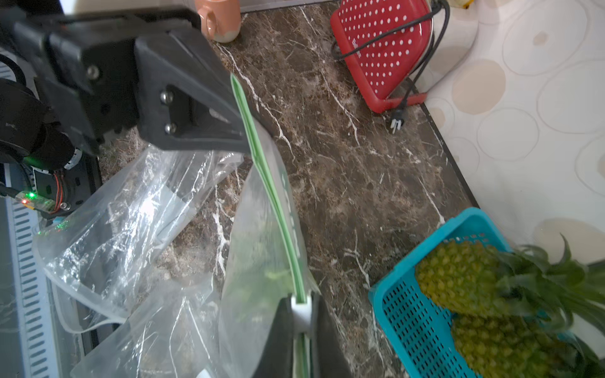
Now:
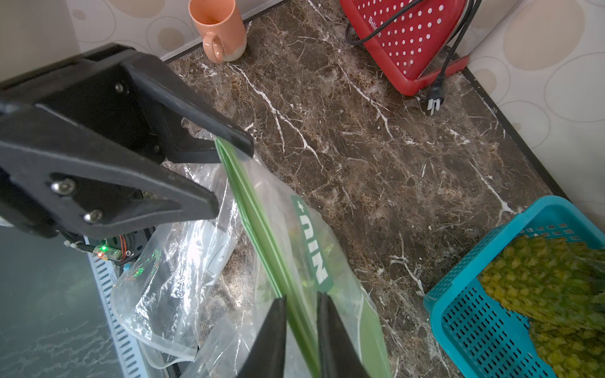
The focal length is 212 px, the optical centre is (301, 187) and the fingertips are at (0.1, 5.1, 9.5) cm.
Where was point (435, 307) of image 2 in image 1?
[376, 292]
